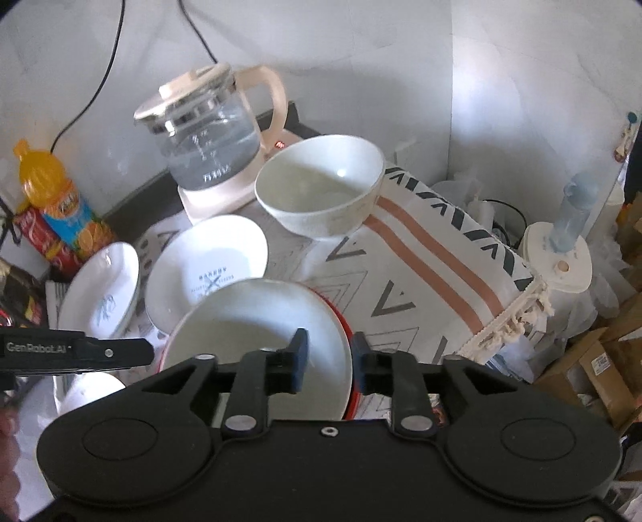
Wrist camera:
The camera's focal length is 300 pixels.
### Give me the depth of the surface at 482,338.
27cm.

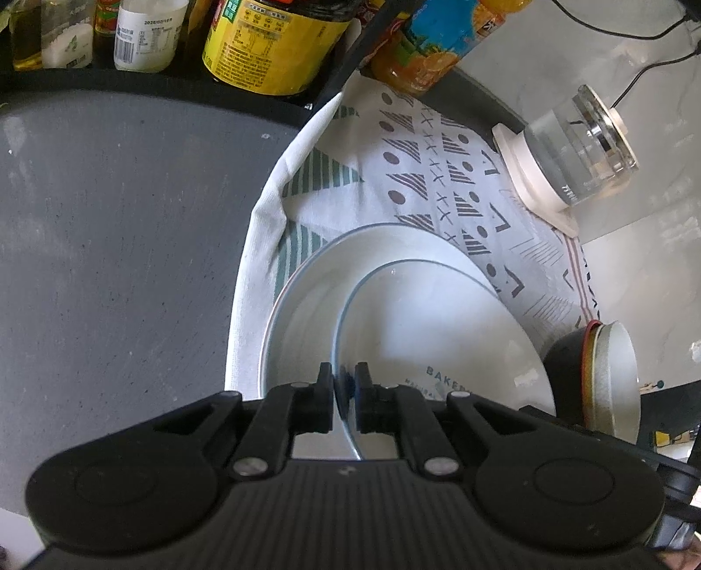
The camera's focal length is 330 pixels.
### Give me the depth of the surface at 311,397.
10cm.

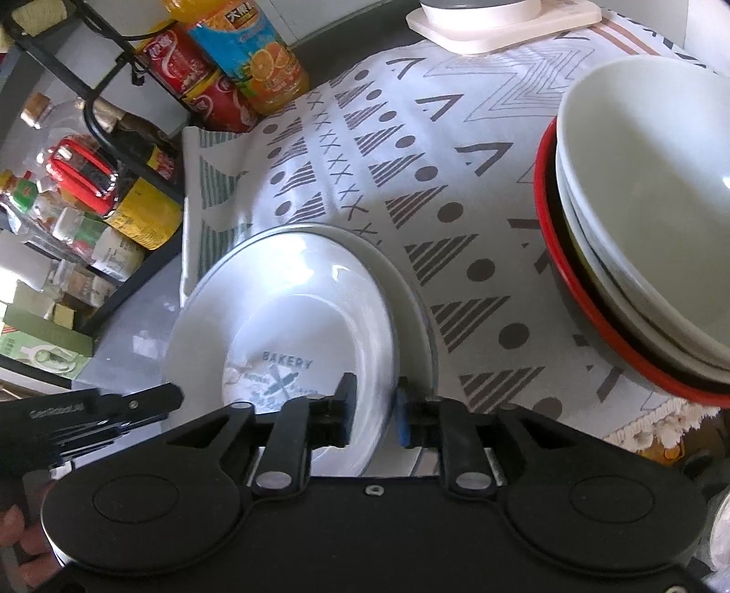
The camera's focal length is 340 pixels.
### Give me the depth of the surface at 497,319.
19cm.

